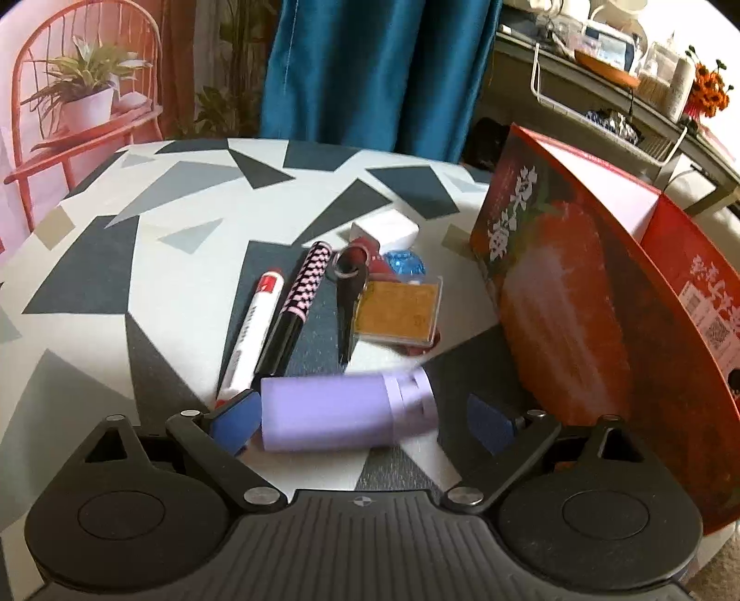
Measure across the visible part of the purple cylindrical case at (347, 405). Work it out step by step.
Real size ≈ 3.7 cm
Opposite edges: (345, 373), (351, 450)
Apparent size = √((351 − 345)² + (450 − 373)²) = 77 px
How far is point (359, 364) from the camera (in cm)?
21.0
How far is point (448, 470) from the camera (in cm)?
16.9
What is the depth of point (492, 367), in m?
0.225
